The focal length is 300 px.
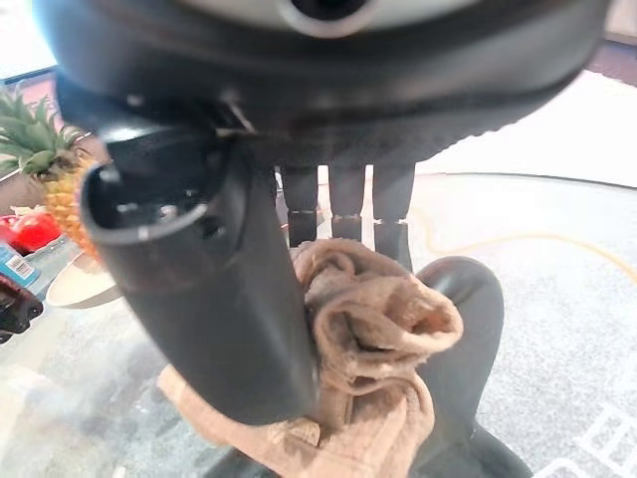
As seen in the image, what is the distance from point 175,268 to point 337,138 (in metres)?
0.041

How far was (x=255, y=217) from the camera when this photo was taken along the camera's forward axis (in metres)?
0.064

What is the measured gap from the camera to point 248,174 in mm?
62

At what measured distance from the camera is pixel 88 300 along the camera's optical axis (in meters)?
0.318

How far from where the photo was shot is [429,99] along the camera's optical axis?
5.3 centimetres

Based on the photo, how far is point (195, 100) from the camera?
0.053 meters

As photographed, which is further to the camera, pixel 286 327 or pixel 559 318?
pixel 559 318

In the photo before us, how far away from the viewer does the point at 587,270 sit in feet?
1.771

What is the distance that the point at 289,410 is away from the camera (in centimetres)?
8.6

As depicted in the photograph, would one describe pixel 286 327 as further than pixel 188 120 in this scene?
Yes

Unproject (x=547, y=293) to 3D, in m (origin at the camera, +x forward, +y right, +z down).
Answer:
(0.533, 0.403, 0.079)

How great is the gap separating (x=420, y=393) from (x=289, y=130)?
10.0 centimetres

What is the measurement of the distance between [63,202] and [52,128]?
0.084 metres

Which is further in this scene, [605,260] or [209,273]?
[605,260]

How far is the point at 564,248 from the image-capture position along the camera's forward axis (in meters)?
0.593

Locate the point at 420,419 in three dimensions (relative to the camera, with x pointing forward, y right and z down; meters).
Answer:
(0.111, 0.037, 0.063)

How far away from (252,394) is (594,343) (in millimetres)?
570

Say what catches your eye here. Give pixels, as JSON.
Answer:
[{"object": "cloth", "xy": [373, 330]}]
